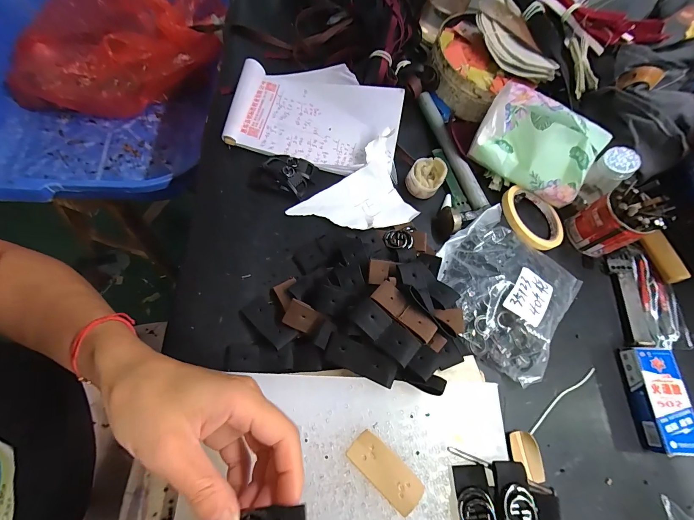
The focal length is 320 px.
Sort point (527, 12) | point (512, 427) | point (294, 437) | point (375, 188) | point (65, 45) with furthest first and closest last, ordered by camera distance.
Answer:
point (65, 45) → point (527, 12) → point (375, 188) → point (512, 427) → point (294, 437)

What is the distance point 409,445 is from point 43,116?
936 millimetres

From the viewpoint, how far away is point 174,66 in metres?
0.625

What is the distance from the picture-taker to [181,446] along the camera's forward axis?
16.8 cm

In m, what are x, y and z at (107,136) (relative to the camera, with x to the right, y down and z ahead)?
(-0.511, -0.264, 0.678)

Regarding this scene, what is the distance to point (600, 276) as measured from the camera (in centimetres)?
41.4

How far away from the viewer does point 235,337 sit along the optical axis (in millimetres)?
313

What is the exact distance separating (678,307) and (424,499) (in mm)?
384

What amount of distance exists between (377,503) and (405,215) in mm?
289

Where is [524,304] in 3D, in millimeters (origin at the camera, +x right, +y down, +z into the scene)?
(185, 47, 332)

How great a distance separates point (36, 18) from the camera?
2.383ft

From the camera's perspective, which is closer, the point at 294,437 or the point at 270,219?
the point at 294,437

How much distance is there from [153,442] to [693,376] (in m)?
0.523

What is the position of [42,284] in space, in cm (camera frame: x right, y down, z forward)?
(-23.2, 1.9, 24.2)

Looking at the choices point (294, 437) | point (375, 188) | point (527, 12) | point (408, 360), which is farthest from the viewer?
point (527, 12)

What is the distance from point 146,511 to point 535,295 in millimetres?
393

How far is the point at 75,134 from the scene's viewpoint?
0.681 meters

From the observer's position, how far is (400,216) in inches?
15.52

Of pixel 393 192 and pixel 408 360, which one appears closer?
pixel 408 360

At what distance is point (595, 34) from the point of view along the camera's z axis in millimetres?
439

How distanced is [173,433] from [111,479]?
0.794 feet

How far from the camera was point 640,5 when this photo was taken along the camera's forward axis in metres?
0.464

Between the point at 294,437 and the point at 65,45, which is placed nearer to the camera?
the point at 294,437
